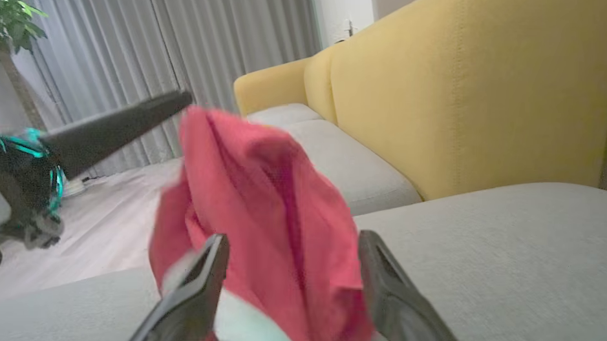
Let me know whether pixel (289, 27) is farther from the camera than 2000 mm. yes
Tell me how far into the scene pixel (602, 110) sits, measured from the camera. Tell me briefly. It's 566 mm away.
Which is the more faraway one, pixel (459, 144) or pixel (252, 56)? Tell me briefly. Pixel (252, 56), it's more distant.
